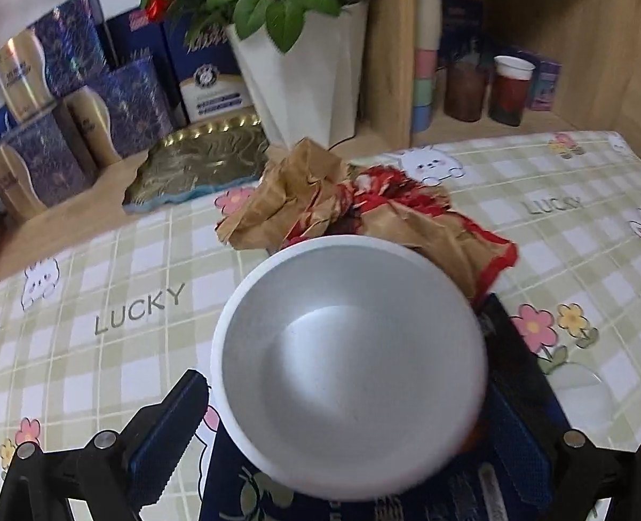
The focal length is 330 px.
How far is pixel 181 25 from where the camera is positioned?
408 mm

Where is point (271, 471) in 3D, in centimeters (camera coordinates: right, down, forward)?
(-1.4, 5.8, 7.7)

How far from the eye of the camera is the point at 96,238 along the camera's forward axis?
31.0cm

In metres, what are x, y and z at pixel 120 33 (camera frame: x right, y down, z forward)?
(-0.340, -0.383, 0.375)

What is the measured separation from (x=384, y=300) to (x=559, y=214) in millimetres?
277

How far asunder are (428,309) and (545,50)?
71.0 cm

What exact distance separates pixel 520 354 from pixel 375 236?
0.083 metres

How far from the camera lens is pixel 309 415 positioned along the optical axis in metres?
0.092

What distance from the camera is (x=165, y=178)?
16.52 inches

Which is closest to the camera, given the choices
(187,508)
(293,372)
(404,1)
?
(293,372)

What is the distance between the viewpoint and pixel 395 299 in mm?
110

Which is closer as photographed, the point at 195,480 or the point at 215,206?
the point at 195,480

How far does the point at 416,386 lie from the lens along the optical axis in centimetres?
9.5

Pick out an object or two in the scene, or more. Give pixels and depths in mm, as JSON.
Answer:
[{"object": "white paper cup", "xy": [349, 368], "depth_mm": 102}]

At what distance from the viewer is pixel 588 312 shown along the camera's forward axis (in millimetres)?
193

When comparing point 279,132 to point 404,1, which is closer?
point 404,1

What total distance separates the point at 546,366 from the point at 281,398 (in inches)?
7.19

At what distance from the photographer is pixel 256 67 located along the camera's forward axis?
1.045 ft
